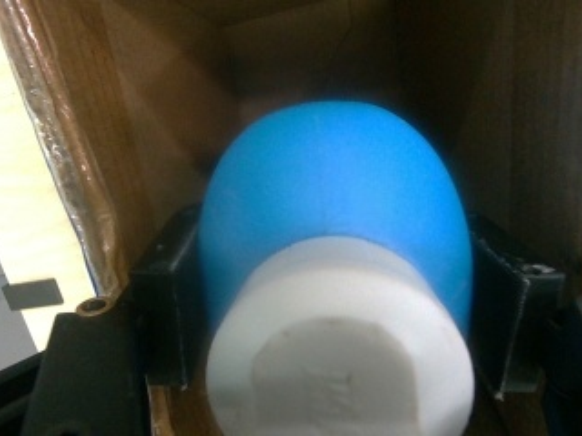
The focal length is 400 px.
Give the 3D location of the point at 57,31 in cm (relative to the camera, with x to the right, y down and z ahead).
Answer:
(-4.3, -3.4, 7.1)

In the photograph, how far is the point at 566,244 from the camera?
7.0cm

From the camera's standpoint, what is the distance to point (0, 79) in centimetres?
25.1

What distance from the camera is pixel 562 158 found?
0.081m

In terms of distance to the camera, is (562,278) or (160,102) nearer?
(562,278)

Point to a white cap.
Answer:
(337, 273)

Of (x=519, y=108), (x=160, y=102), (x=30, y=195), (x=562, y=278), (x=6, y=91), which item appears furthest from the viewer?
(x=30, y=195)

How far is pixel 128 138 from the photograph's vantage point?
0.094 metres

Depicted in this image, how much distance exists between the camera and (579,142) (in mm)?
75

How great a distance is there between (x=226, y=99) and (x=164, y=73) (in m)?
0.081

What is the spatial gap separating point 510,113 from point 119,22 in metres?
0.100

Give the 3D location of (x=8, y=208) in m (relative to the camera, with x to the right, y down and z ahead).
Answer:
(-0.203, -0.007, 0.279)

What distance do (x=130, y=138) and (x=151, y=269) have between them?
0.040m

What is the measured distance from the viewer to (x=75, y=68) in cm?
7.6

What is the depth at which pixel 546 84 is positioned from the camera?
83mm

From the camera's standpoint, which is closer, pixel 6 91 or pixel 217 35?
pixel 217 35

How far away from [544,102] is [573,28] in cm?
1.6

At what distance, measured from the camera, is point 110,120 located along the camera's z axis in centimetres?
8.6
